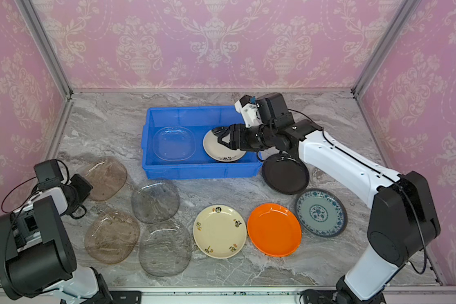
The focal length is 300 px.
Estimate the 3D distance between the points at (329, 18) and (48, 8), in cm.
93.6
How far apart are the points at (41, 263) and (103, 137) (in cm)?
66.4
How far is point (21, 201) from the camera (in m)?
0.966
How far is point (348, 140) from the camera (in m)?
1.082
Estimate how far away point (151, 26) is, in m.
1.047
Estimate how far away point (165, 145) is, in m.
1.045
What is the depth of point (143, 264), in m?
0.815
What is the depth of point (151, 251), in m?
0.842
